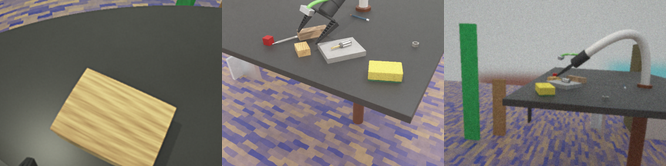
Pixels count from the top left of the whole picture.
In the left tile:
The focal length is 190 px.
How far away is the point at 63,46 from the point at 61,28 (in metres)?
0.026

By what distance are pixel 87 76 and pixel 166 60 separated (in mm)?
83

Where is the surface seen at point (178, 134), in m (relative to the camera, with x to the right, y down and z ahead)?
(0.054, 0.041, 0.146)

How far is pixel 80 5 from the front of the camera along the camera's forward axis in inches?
64.08

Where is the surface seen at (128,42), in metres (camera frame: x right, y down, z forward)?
(0.016, -0.040, 0.191)

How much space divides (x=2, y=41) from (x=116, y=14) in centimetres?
13.4

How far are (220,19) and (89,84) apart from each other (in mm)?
192

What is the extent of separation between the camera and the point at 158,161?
0.446 ft

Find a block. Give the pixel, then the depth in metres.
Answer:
[114,122], 0.123 metres

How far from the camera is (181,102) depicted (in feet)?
0.524

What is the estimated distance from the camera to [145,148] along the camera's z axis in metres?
0.115

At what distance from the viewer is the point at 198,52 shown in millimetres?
187

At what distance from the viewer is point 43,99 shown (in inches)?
6.45

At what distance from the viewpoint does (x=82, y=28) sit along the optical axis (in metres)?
0.202

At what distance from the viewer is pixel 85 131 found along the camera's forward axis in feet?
0.396
